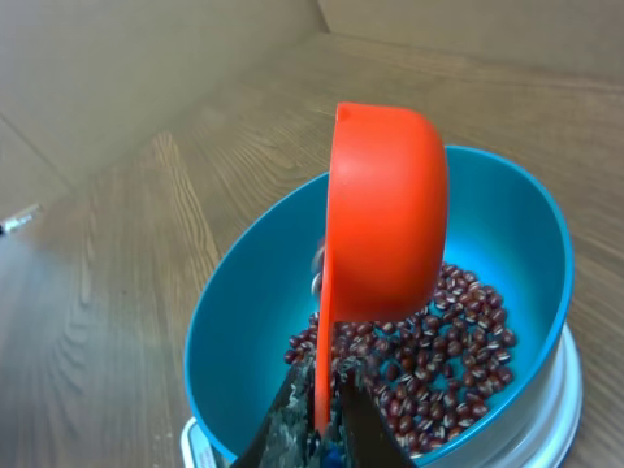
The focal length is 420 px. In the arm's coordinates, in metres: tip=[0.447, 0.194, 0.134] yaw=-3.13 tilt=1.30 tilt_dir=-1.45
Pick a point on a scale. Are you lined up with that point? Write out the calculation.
Scale: at (538, 446)
Going straight down, the gripper lands at: (333, 387)
Error right in the picture ≈ 0.043 m
Error up in the picture ≈ 0.023 m (measured in the arm's xy plane; from this camera angle, the point appears below the landing spot)
Picture right, in the arm's axes = (cos(yaw), sin(yaw)) = (cos(-3.13), sin(-3.13)) = (-1.000, -0.012)
Picture up, in the arm's axes = (-sin(yaw), cos(yaw)) = (0.012, -1.000)
Move = error right * picture right + error up * picture up = 0.043 * (-1.000, -0.012) + 0.023 * (0.012, -1.000) = (-0.043, -0.024) m
Target = tip + move = (0.447, 0.194) + (-0.043, -0.024) = (0.404, 0.170) m
Distance to move = sqrt((-0.043)^2 + (-0.024)^2) = 0.049 m
Lined up (within 0.02 m)? 0.049 >= 0.02, so no
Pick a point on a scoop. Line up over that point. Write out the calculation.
Scoop: at (388, 167)
Going straight down, the gripper lands at: (333, 387)
Error right in the picture ≈ 0.024 m
Error up in the picture ≈ 0.035 m
Picture right, in the arm's axes = (cos(yaw), sin(yaw)) = (cos(-3.13), sin(-3.13)) = (-1.000, -0.012)
Picture up, in the arm's axes = (-sin(yaw), cos(yaw)) = (0.012, -1.000)
Move = error right * picture right + error up * picture up = 0.024 * (-1.000, -0.012) + 0.035 * (0.012, -1.000) = (-0.024, -0.035) m
Target = tip + move = (0.447, 0.194) + (-0.024, -0.035) = (0.423, 0.159) m
Distance to move = sqrt((-0.024)^2 + (-0.035)^2) = 0.042 m
Lined up already (within 0.02 m)? 0.042 >= 0.02, so no
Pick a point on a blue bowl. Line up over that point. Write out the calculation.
Blue bowl: at (507, 242)
Going straight down, the gripper lands at: (333, 387)
Error right in the picture ≈ 0.058 m
Error up in the picture ≈ 0.100 m
Picture right, in the arm's axes = (cos(yaw), sin(yaw)) = (cos(-3.13), sin(-3.13)) = (-1.000, -0.012)
Picture up, in the arm's axes = (-sin(yaw), cos(yaw)) = (0.012, -1.000)
Move = error right * picture right + error up * picture up = 0.058 * (-1.000, -0.012) + 0.100 * (0.012, -1.000) = (-0.057, -0.101) m
Target = tip + move = (0.447, 0.194) + (-0.057, -0.101) = (0.390, 0.093) m
Distance to move = sqrt((-0.057)^2 + (-0.101)^2) = 0.116 m
Lined up already (within 0.02 m)? 0.116 >= 0.02, so no
